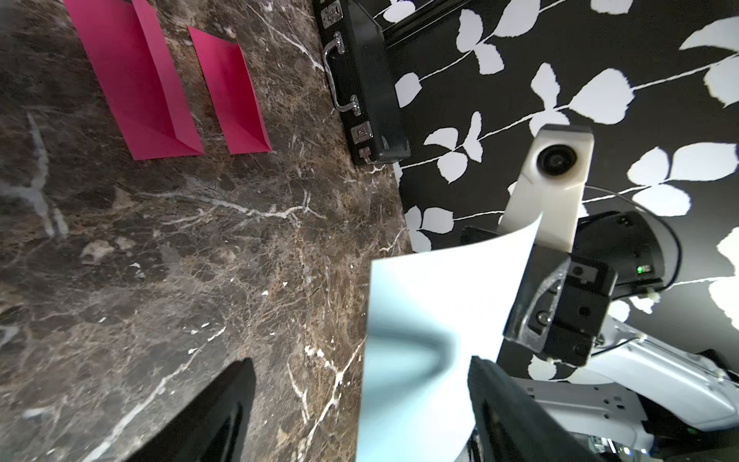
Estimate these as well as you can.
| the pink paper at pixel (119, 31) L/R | Left |
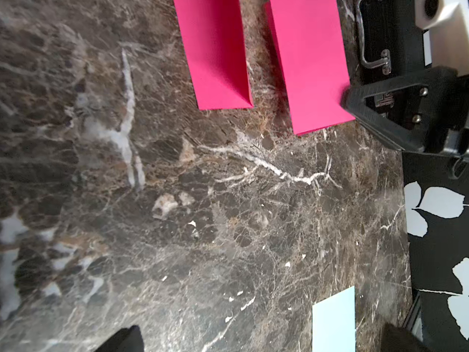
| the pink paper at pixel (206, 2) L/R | Left |
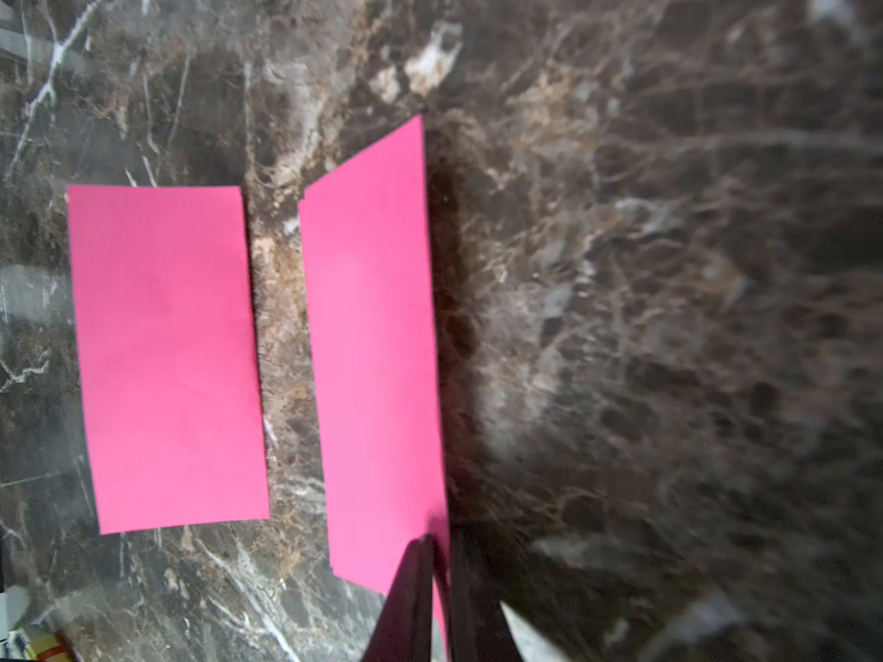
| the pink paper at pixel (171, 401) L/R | Left |
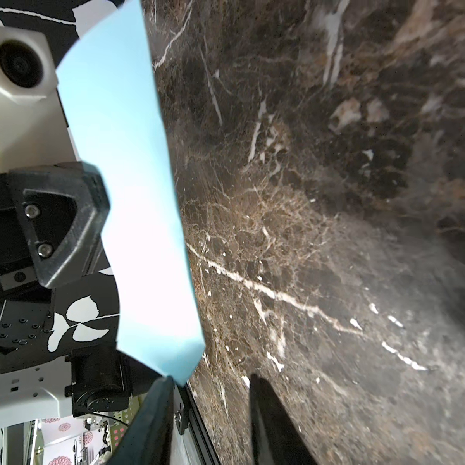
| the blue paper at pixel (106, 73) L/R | Left |
